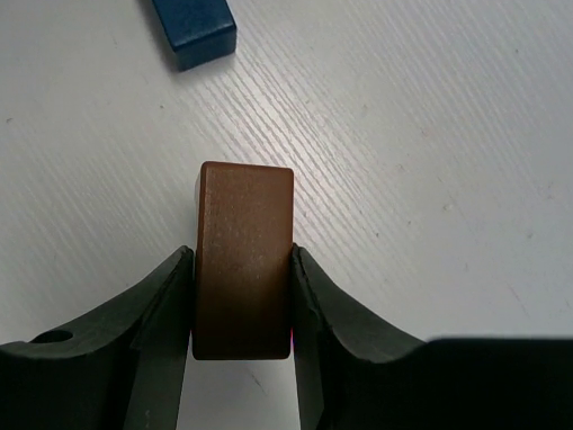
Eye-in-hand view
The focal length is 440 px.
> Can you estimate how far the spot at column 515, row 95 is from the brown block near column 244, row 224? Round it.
18 centimeters
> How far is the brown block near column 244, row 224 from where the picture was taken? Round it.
13 centimeters
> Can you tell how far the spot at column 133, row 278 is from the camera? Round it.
21 centimeters
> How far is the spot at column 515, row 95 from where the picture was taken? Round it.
24 centimeters
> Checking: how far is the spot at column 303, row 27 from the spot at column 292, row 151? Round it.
6 centimeters
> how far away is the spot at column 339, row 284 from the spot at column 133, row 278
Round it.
10 centimeters
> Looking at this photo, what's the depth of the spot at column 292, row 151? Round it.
22 centimeters
